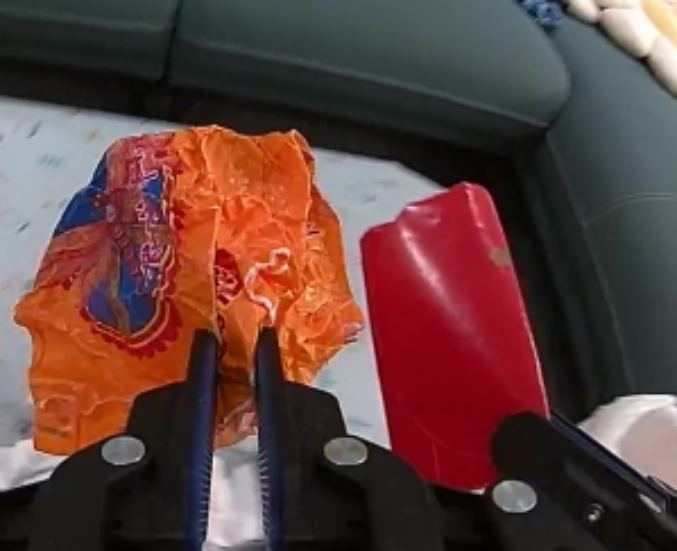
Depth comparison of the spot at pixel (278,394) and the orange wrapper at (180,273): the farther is the orange wrapper at (180,273).
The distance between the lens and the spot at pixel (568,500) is 11.8 centimeters.
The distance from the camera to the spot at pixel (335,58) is 75.7 centimeters.
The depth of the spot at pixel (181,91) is 82.0 centimeters.
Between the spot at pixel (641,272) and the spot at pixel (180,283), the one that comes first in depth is the spot at pixel (180,283).
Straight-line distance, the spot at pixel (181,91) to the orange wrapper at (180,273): 78.5 centimeters.
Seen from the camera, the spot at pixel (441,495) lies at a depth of 8.4 centimeters.
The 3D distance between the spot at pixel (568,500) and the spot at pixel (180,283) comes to 10.8 centimeters.
